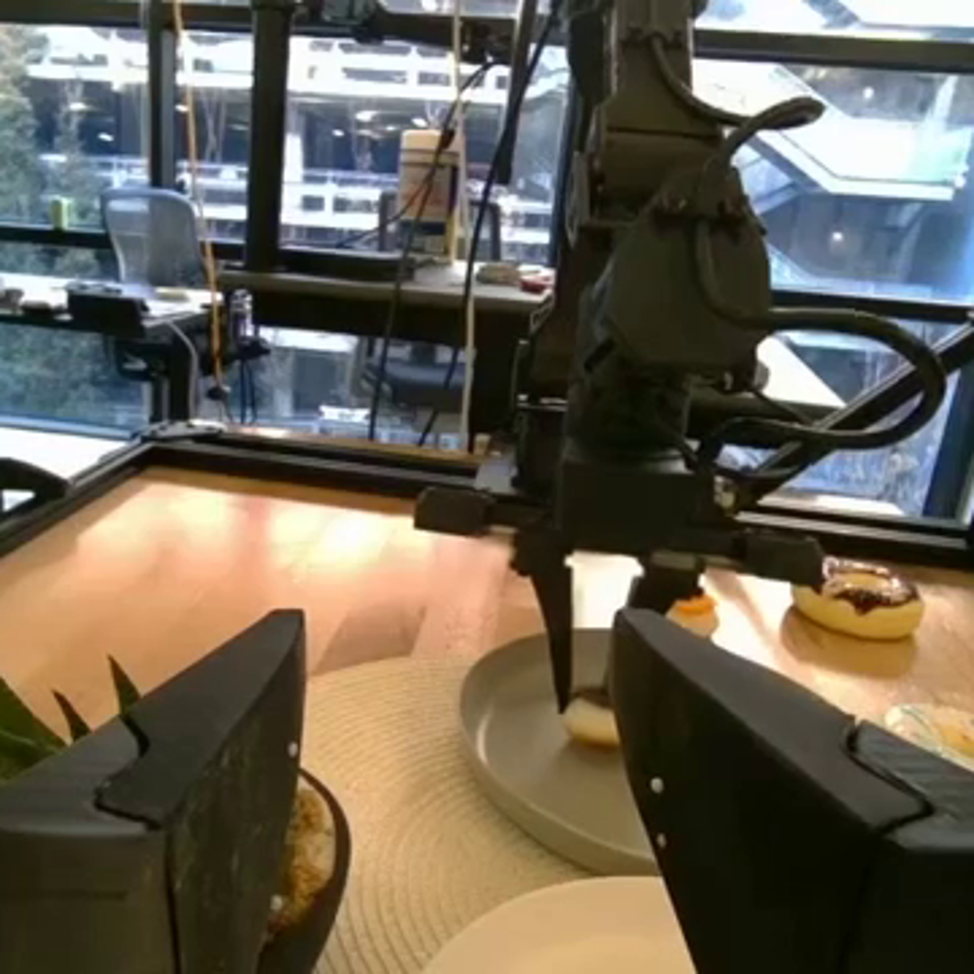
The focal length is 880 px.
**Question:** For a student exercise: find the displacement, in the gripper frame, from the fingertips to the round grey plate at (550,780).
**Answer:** It's 6.2 cm right, 19.7 cm down and 22.8 cm forward.

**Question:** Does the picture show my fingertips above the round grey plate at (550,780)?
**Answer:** Yes.

